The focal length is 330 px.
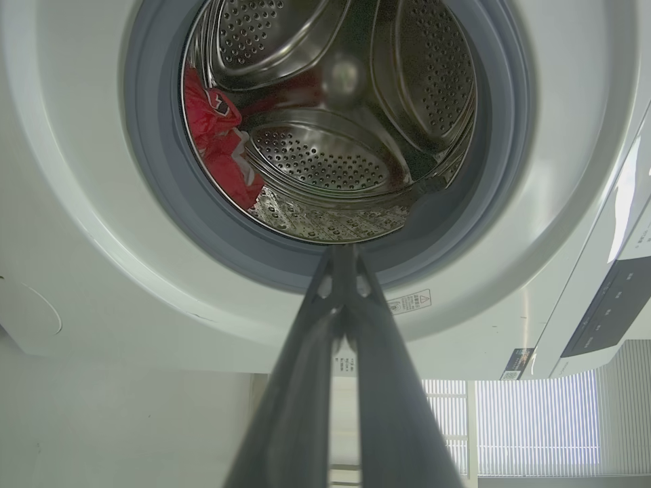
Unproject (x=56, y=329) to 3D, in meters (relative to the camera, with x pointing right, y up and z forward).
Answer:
(-0.347, -0.111, 0.451)

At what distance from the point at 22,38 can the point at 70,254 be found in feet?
0.68

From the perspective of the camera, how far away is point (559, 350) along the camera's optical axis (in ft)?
1.26

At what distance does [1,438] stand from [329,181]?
0.68 meters

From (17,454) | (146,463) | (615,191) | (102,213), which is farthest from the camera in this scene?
(146,463)

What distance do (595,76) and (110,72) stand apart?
1.259ft

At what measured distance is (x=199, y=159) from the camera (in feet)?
1.31

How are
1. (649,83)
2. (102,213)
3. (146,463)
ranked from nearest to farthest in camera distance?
(649,83) < (102,213) < (146,463)

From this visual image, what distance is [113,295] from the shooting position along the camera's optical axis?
1.310ft

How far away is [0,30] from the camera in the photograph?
0.806 ft

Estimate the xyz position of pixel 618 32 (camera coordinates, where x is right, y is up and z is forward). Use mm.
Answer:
(203, 147, 206)

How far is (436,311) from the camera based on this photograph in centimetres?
38.4

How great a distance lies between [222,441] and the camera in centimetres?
125.3

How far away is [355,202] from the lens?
740 millimetres

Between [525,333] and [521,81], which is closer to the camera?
[521,81]

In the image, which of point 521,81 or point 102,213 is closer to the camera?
point 521,81

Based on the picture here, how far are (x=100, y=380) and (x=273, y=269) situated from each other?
549mm

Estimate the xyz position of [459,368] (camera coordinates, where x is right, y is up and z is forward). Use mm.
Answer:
(169, -158, 415)

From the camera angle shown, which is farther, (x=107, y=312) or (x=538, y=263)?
(x=107, y=312)

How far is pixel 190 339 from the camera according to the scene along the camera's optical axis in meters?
0.43

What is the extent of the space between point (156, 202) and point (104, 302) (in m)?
0.16

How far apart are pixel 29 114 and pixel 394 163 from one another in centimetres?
56.9

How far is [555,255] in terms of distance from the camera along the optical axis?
1.010 ft
